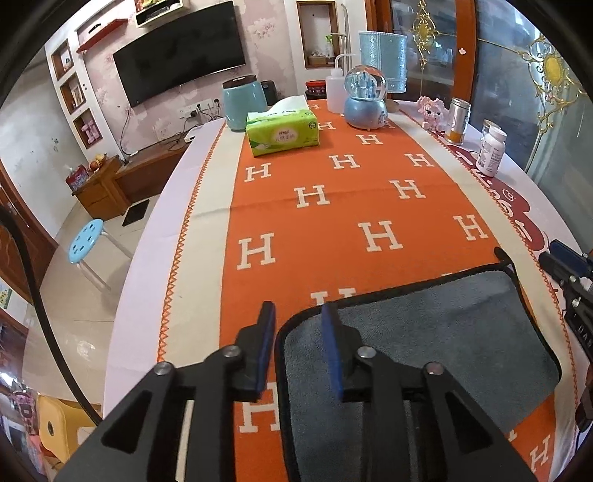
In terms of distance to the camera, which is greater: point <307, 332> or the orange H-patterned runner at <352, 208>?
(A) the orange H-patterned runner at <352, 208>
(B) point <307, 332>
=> A
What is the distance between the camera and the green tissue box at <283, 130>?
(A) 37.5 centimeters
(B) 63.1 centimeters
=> A
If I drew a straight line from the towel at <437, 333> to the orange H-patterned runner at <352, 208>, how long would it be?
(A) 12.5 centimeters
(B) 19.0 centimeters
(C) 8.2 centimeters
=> B
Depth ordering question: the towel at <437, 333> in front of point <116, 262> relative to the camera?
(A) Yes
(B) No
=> A
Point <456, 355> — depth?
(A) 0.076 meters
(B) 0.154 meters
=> B
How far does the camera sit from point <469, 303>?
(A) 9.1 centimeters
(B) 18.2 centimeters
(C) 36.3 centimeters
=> B
